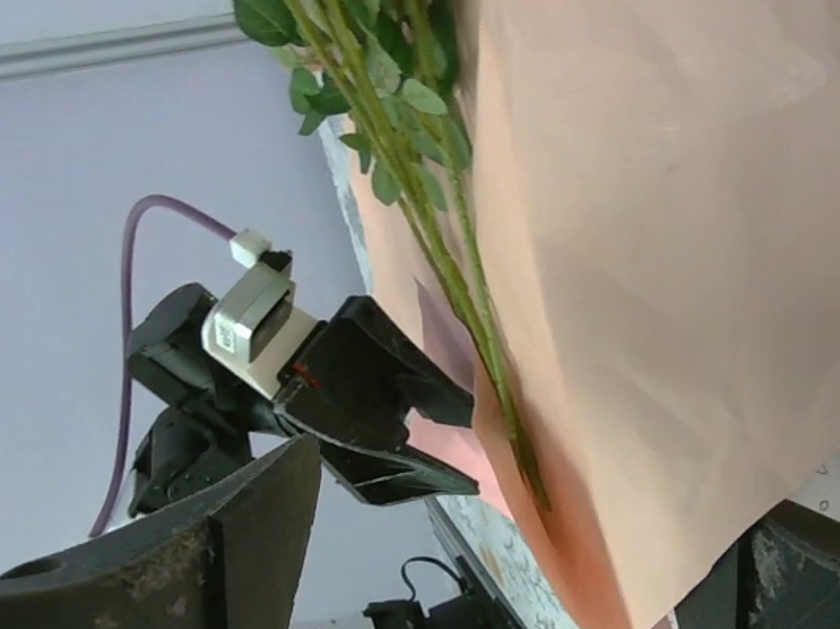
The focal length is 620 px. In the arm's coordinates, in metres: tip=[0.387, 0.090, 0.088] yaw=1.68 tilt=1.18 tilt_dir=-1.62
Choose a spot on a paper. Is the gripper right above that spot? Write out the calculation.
Paper: at (735, 194)
Spot straight below the gripper: (735, 367)
Offset right in the image ≈ -0.014 m
Offset up in the image ≈ 0.046 m
Image right, in the arm's axes = (cos(yaw), sin(yaw)) = (cos(1.68), sin(1.68)) = (-0.109, 0.994)
Image up, in the arm's axes = (-sin(yaw), cos(yaw)) = (-0.994, -0.109)
Move = offset right × image right + offset up × image up = -0.014 × (-0.109, 0.994) + 0.046 × (-0.994, -0.109) = (-0.044, -0.019) m
Goal = tip + move = (0.387, 0.090) + (-0.044, -0.019) = (0.343, 0.071) m
Distance to move = √((-0.044)² + (-0.019)²) = 0.048 m
Lined up (within 0.02 m)? 0.048 ≥ 0.02, so no
